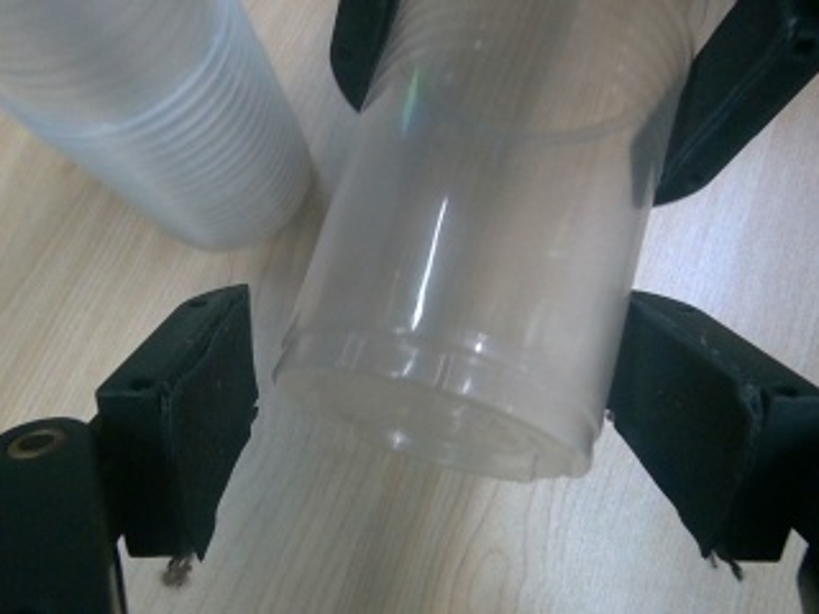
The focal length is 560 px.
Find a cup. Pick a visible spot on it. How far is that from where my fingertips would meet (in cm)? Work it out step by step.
Where the fingertips would meet: at (428, 344), depth: about 11.4 cm
Cup: at (451, 341), depth: about 7.9 cm
Forward = object depth - fingertip depth = 7.9 - 11.4 = -3.5 cm
Right of the fingertips: about 0.0 cm
Down from the fingertips: about -0.3 cm
Distance = sqrt(forward^2 + right^2 + down^2) = sqrt((-3.5)^2 + 0.0^2 + (-0.3)^2) = 3.5 cm
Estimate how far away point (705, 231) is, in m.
0.21
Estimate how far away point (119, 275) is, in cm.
23.1
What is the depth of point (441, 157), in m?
0.09
